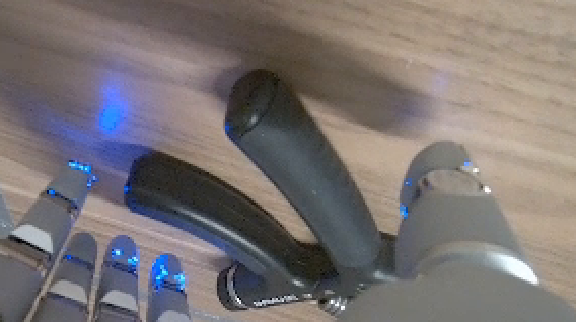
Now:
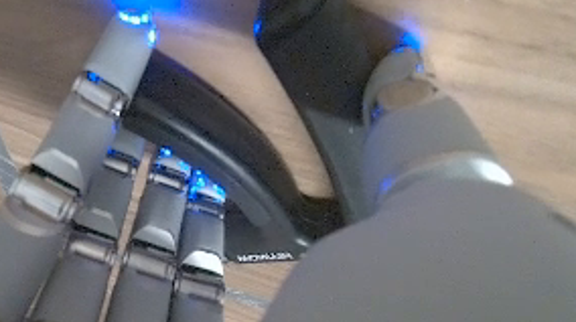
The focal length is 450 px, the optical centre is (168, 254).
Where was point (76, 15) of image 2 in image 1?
[74, 62]
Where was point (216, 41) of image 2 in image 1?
[200, 90]
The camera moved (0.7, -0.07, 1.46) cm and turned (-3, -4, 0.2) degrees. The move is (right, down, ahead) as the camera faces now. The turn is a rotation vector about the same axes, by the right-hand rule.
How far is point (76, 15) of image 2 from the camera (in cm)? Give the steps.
In image 1: (74, 62)
Lens distortion: small, but non-square pixels can throw off triangulation
Estimated depth ≈ 14.6 cm
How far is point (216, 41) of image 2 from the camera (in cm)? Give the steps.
In image 1: (200, 90)
Lens distortion: small, but non-square pixels can throw off triangulation
Estimated depth ≈ 13.7 cm
